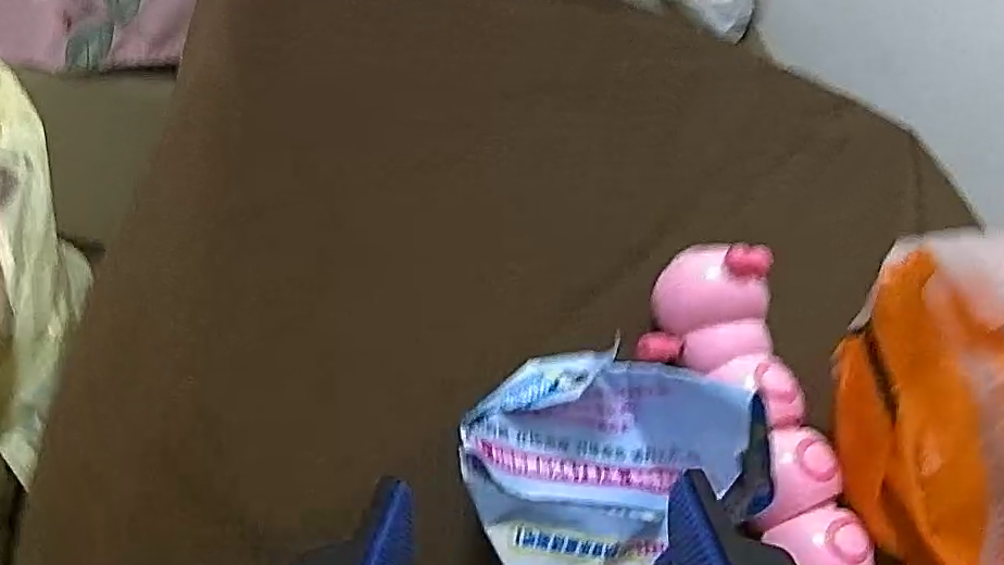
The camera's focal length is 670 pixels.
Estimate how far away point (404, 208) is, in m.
0.200
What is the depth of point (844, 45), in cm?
128.2
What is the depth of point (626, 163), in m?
0.266
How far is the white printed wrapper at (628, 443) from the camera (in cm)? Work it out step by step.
True size: about 6.2 cm
Opposite edges: (485, 533), (725, 384)
Size in pixels = sqrt((725 - 485)^2 + (533 - 384)^2) = 282 px
Depth = focal length * true size / size in pixels = 670 * 6.2 / 282 = 14.7 cm
